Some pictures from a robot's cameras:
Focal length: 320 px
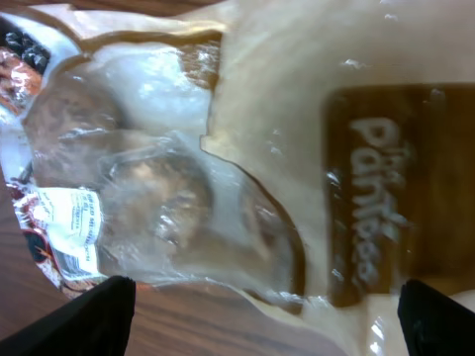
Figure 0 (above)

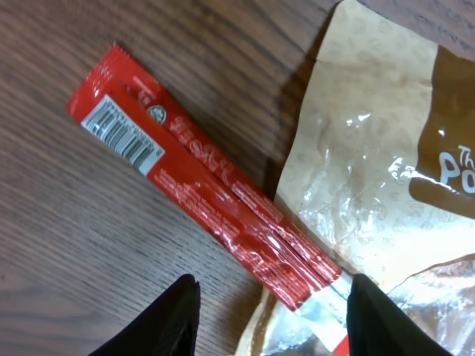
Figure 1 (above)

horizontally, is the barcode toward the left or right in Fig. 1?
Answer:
Left
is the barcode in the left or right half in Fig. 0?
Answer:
Left
